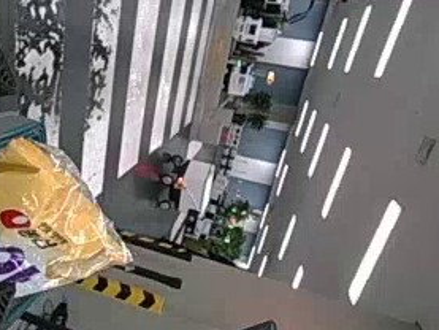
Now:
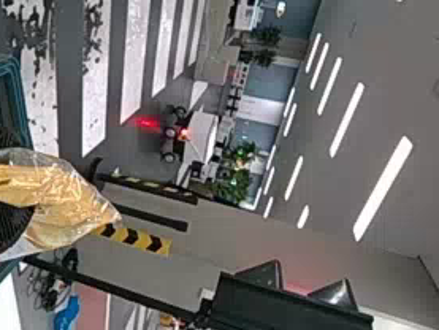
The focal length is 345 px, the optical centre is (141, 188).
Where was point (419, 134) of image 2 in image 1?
[407, 199]
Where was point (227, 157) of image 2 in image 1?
[221, 215]
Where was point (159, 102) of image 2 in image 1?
[155, 159]
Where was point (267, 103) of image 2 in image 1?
[259, 164]
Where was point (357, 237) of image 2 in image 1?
[353, 300]
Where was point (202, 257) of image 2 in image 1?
[195, 316]
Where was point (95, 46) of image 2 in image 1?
[98, 105]
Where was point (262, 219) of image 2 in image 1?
[256, 278]
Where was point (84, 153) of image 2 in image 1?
hidden
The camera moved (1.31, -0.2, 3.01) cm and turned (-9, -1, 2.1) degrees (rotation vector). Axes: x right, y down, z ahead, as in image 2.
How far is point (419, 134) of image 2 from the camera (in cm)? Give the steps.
Same point in image 1: (407, 199)
Lens distortion: small
Corrected for the turn = (407, 199) rotated by (9, 1, -2.1) degrees = (419, 134)
Parallax in x = 419 - 419 = 0 px, too small to triangulate
Estimated depth ≈ 325.4 cm
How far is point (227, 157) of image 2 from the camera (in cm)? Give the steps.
Same point in image 1: (221, 215)
Lens distortion: small
Corrected for the turn = (221, 215) rotated by (9, 1, -2.1) degrees = (227, 158)
Parallax in y = 158 - 157 = 1 px, too small to triangulate
Estimated depth ≈ 1071.4 cm
